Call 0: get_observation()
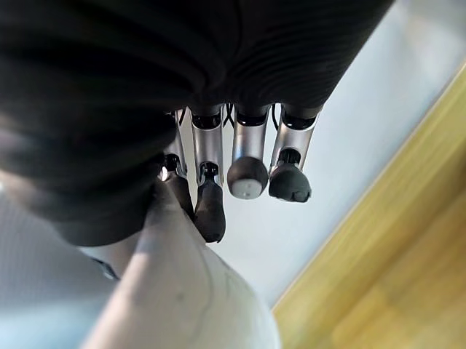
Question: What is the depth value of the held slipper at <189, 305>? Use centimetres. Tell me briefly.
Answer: Estimated at 6.4 centimeters.

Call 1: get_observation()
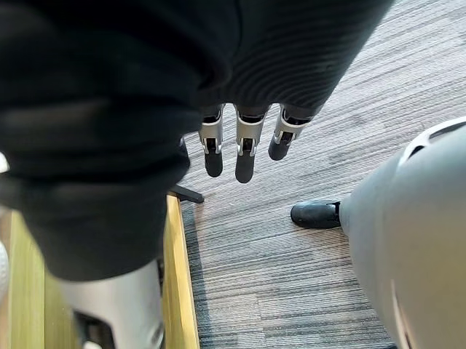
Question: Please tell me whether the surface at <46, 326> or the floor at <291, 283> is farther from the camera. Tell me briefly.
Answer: The floor at <291, 283> is deeper.

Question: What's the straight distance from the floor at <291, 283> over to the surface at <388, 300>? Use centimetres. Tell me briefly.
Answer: About 43.3 centimeters, straight-line.

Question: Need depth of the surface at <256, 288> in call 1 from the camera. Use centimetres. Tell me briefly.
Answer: It's about 55.0 centimeters away.

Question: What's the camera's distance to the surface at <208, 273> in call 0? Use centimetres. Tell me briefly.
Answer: The camera is 7.4 centimeters from the surface at <208, 273> in call 0.

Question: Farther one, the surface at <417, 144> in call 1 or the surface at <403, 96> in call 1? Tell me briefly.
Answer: The surface at <403, 96> in call 1 is the more distant one.

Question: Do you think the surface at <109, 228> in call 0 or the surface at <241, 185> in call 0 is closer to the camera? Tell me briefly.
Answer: Should be the surface at <109, 228> in call 0.

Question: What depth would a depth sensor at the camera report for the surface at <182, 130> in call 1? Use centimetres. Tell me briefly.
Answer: The surface at <182, 130> in call 1 sits about 5.2 centimeters away.

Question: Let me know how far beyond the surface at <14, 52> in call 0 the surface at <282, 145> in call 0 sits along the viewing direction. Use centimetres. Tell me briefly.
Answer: I'd say 8.7 centimeters.

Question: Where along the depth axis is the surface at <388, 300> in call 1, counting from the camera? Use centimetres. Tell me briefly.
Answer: Approximately 13.0 centimeters.

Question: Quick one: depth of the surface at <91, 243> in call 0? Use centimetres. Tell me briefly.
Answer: 6.2 centimeters from the camera.

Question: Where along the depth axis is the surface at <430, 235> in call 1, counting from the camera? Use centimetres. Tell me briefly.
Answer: Its depth is about 9.7 centimeters.

